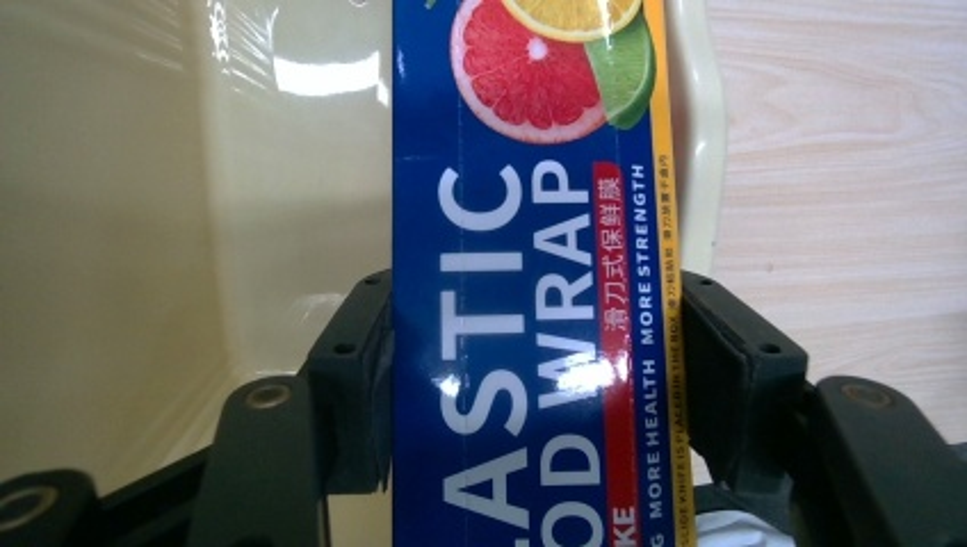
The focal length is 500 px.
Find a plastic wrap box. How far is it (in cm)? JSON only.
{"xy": [525, 283], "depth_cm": 8.6}
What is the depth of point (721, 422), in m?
0.078
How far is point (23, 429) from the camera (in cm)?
11.6
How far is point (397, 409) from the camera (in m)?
0.082
